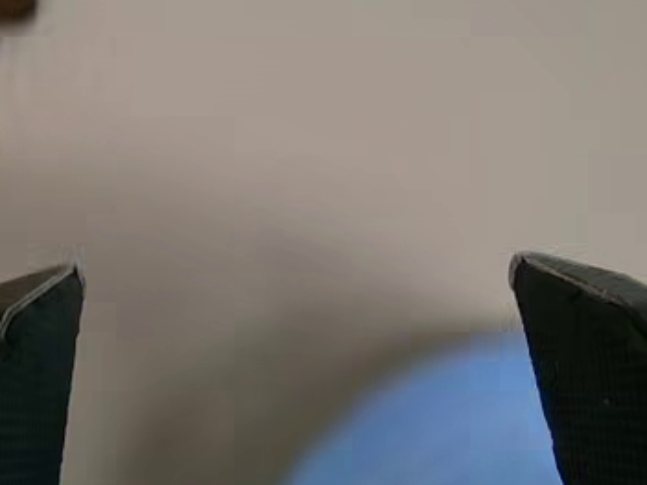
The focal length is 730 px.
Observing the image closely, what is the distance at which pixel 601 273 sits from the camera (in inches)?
3.69

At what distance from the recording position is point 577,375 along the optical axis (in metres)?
0.088

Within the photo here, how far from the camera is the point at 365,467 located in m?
0.166

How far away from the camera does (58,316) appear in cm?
8.8

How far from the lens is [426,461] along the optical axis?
0.567 ft

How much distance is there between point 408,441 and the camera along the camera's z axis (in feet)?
0.565

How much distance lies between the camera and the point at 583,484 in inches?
3.42

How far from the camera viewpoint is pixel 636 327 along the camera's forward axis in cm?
7.8

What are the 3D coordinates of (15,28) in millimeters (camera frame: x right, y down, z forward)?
(-102, -71, 231)

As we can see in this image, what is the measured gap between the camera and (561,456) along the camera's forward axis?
9.3 centimetres

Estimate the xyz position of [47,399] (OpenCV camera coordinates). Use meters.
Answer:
(-0.032, 0.018, 0.081)
